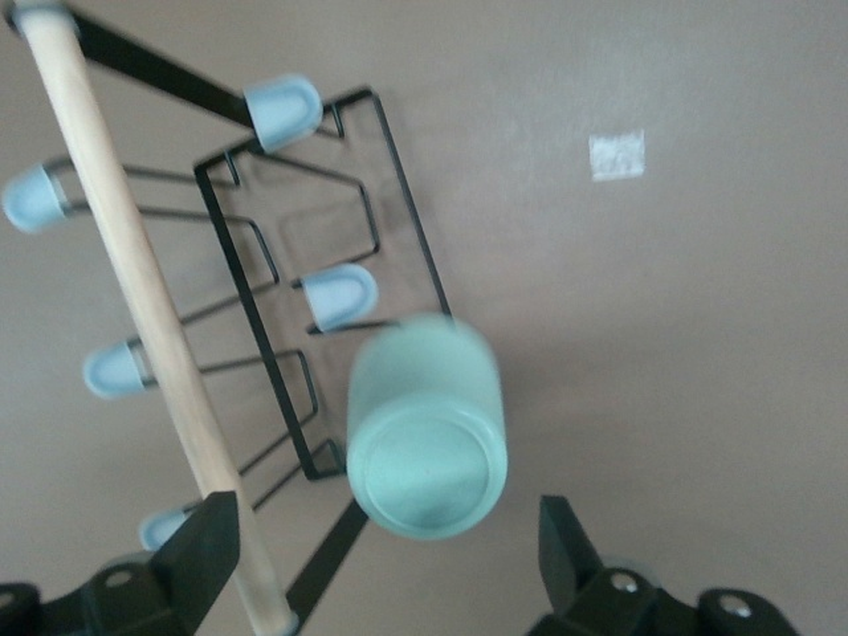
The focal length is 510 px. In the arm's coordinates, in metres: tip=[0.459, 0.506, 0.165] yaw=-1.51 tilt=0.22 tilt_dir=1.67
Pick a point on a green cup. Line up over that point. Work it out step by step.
Green cup: at (425, 432)
Spot straight below the gripper: (414, 471)
Gap right in the picture ≈ 0.005 m
Gap up in the picture ≈ 0.015 m
Picture right, in the arm's axes = (cos(yaw), sin(yaw)) = (cos(-1.51), sin(-1.51)) = (0.061, -0.998)
Picture up, in the arm's axes = (-sin(yaw), cos(yaw)) = (0.998, 0.061)
Move = gap right * picture right + gap up * picture up = 0.005 * (0.061, -0.998) + 0.015 * (0.998, 0.061) = (0.015, -0.004) m
New position = tip + move = (0.459, 0.506) + (0.015, -0.004) = (0.474, 0.502) m
Distance to move = sqrt(0.015^2 + (-0.004)^2) = 0.016 m
Lined up before the move (within 0.02 m)? 0.016 < 0.02, so yes
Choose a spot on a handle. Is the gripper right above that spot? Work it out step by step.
Handle: at (154, 313)
Spot straight below the gripper: (414, 471)
Gap right in the picture ≈ -0.079 m
Gap up in the picture ≈ 0.062 m
Picture right, in the arm's axes = (cos(yaw), sin(yaw)) = (cos(-1.51), sin(-1.51)) = (0.061, -0.998)
Picture up, in the arm's axes = (-sin(yaw), cos(yaw)) = (0.998, 0.061)
Move = gap right * picture right + gap up * picture up = -0.079 * (0.061, -0.998) + 0.062 * (0.998, 0.061) = (0.057, 0.083) m
New position = tip + move = (0.459, 0.506) + (0.057, 0.083) = (0.516, 0.589) m
Distance to move = sqrt(0.057^2 + 0.083^2) = 0.101 m
Lined up (within 0.02 m)? 0.101 >= 0.02, so no
